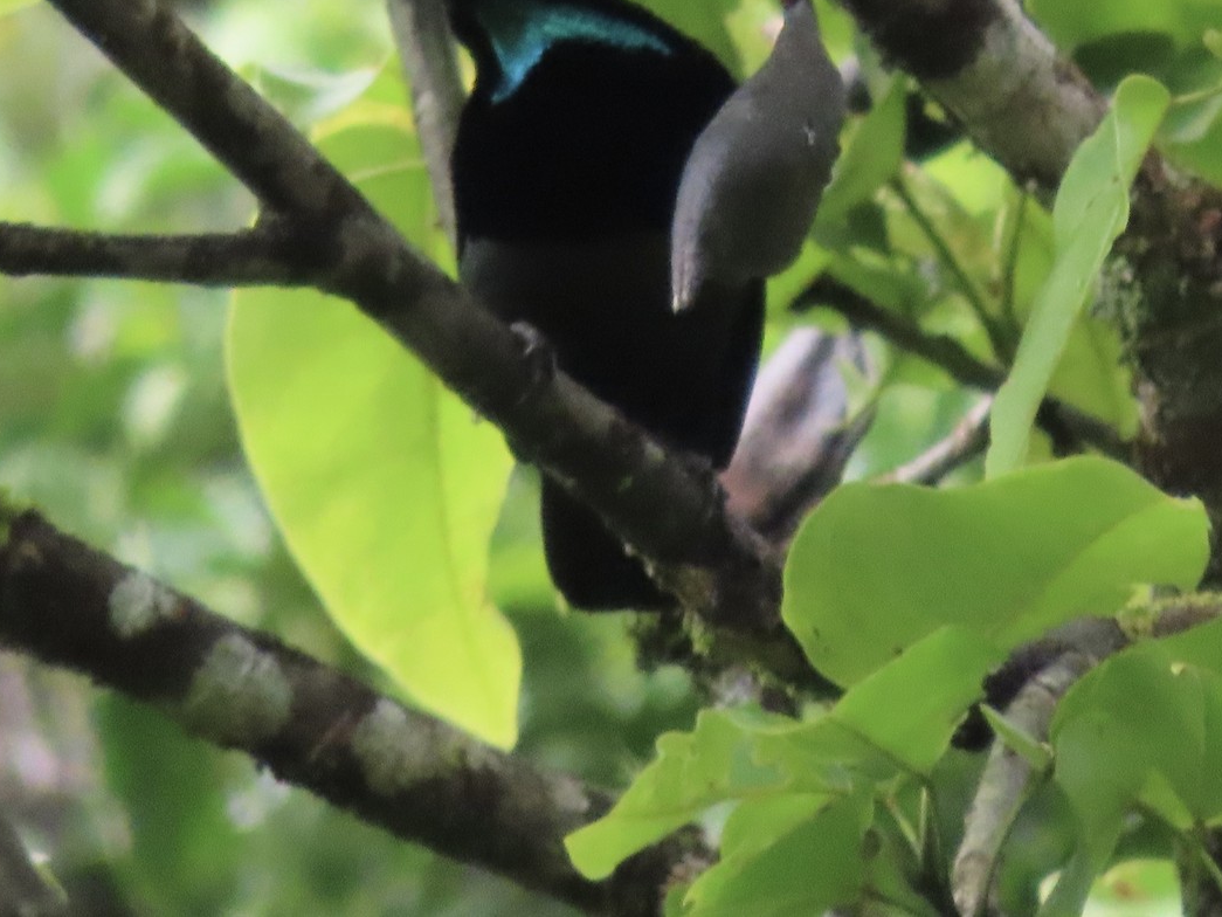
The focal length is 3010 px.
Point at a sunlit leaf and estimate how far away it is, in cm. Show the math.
Position in the image: (379, 467)
Edges: (329, 140), (469, 730)
Span in the image = sqrt((469 - 329)**2 + (730 - 140)**2) = 606 px
Actual span ~ 18.4 cm
Distance = focal length * actual span / span in the image = 3010 * 18.4 / 606 = 91.4 cm
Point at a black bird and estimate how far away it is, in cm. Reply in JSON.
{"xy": [588, 204], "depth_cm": 92.3}
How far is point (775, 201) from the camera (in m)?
0.633
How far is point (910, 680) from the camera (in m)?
0.608
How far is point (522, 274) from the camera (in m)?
0.924
